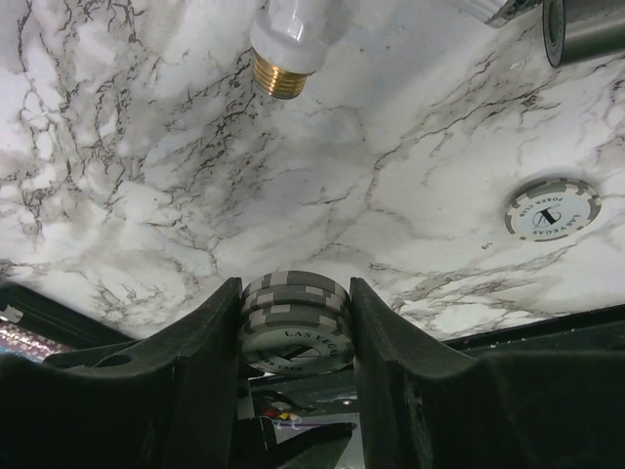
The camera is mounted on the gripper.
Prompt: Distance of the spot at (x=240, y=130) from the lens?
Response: 186 mm

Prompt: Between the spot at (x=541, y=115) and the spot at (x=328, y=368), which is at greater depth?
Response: the spot at (x=541, y=115)

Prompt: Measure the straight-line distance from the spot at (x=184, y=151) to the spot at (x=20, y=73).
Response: 79 mm

